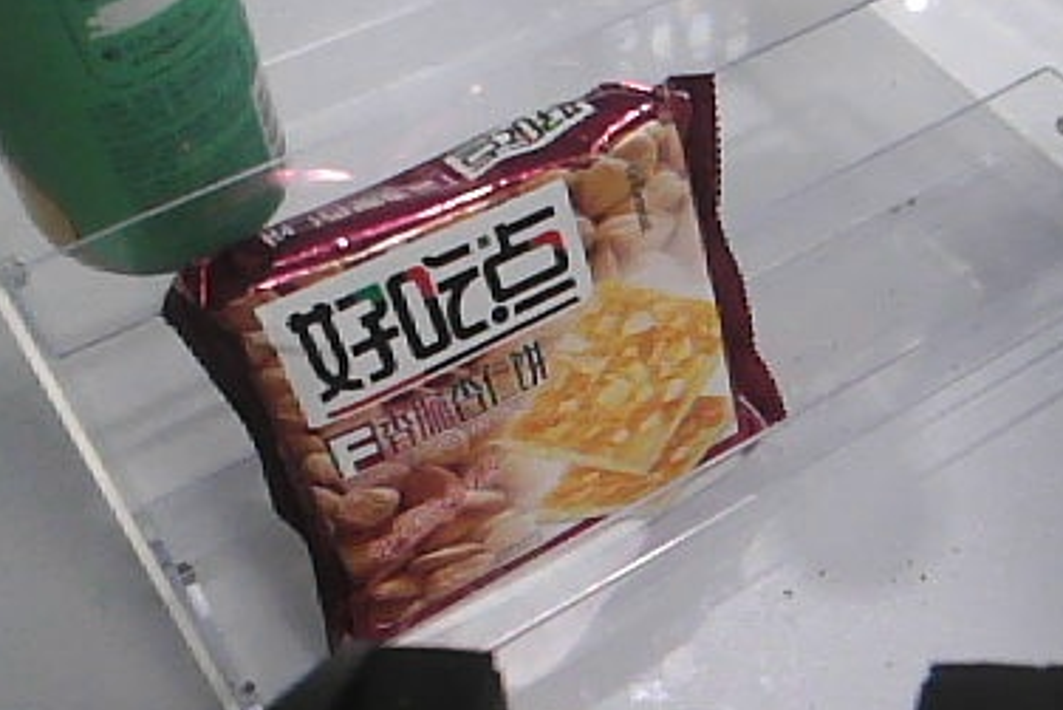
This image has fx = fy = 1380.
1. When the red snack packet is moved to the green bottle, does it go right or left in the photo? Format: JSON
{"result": "left"}
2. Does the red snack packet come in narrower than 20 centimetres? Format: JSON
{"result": true}
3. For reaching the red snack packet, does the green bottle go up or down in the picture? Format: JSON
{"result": "down"}
